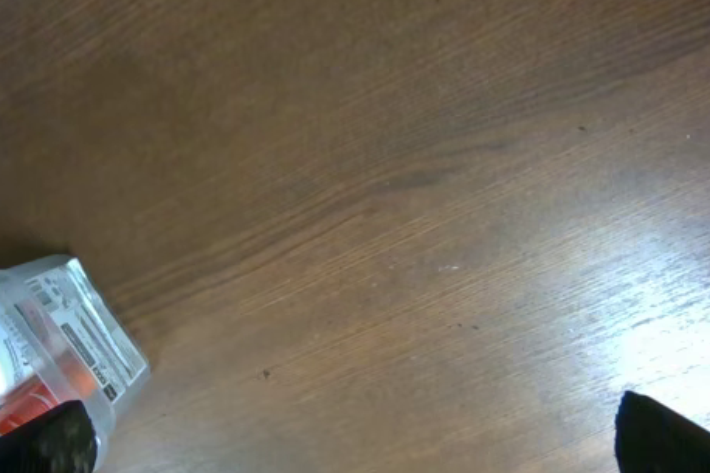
distance from camera to the container located at [27, 309] (inches)	11.1
the container located at [27, 309] L-R distance from jaws (inches; use signs: + is right)	-6.9
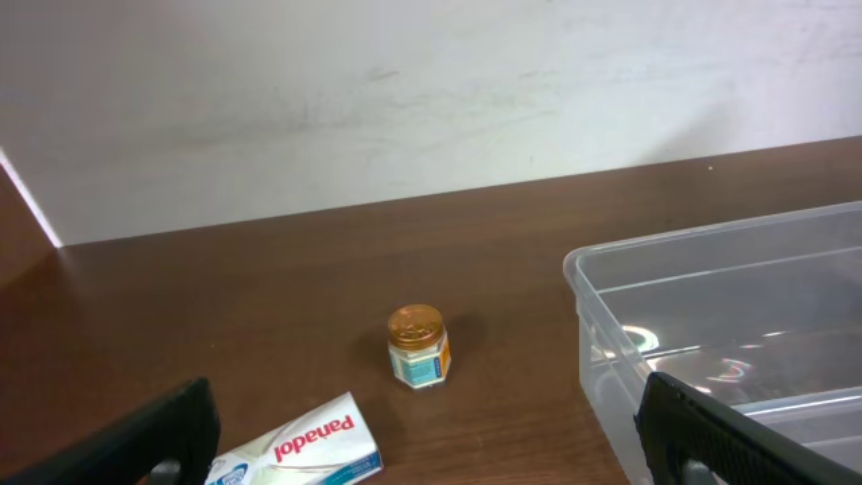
distance from camera to the box located at [318, 450] (inches)	10.2
the jar L-R distance from jaws (inches; count right as positive)	-0.3
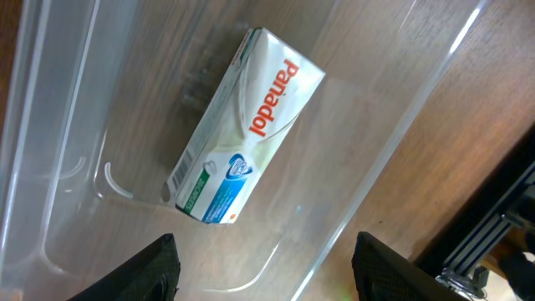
distance from camera to the container located at [123, 59] (inches)	6.5
the container located at [123, 59] L-R distance from jaws (inches; positive means right)	-3.5
